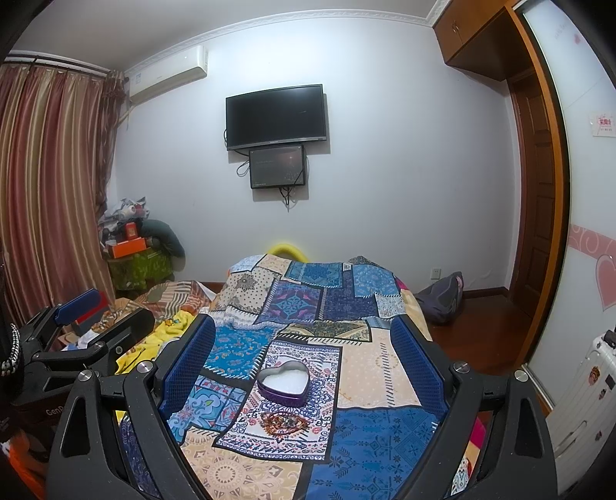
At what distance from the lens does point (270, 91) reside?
1.419 meters

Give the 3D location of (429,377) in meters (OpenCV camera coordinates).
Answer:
(0.055, 0.052, 0.080)

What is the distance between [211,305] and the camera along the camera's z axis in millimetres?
957

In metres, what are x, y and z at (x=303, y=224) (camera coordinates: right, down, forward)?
(0.024, -0.221, 1.743)

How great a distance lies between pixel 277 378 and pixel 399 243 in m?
1.540

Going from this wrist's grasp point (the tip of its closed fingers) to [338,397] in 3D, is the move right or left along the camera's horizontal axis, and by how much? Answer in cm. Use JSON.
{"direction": "right", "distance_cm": 7.1}

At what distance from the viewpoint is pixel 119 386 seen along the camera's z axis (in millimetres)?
73

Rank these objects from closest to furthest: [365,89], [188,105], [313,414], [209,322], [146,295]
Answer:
[209,322] < [313,414] < [146,295] < [365,89] < [188,105]

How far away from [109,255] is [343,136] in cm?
200.4

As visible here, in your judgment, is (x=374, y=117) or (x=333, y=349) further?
(x=374, y=117)

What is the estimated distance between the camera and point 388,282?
3.136ft

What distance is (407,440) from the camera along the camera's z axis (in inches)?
9.88

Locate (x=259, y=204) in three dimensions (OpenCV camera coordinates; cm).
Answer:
(-30.3, -37.4, 174.0)

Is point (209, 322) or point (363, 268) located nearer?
point (209, 322)

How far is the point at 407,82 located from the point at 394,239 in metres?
1.260

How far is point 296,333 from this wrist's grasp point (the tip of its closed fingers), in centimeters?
49.7

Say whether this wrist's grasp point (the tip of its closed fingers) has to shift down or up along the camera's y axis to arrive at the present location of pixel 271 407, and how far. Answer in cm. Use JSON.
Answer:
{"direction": "down", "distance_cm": 23.4}

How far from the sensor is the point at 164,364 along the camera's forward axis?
0.259ft

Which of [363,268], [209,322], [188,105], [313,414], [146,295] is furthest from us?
[188,105]

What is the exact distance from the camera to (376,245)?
1.720m

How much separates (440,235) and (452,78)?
1.359m

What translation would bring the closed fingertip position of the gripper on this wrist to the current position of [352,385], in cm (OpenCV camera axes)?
(10.3, 22.3, 28.5)

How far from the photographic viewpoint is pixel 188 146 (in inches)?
65.97

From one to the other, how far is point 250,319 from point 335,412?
493mm

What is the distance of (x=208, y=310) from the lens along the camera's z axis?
97.2cm

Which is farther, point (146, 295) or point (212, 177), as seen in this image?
point (212, 177)

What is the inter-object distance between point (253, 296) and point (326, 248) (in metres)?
0.987
